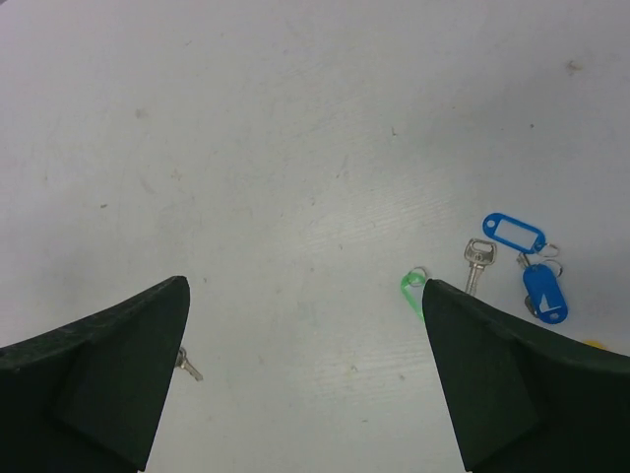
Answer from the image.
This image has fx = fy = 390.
[request] In the photo, do the fingertips sit to the right or to the left of the blue tag @ (545, 296)?
[reply] Left.
[request] Camera directions only: what left/right, up/down and forward/back move takes the small key @ (479, 253) to the blue tag @ (545, 296)? Report lengths in centimetres.
[reply] Right: 4.3cm, down: 3.2cm and back: 2.3cm.
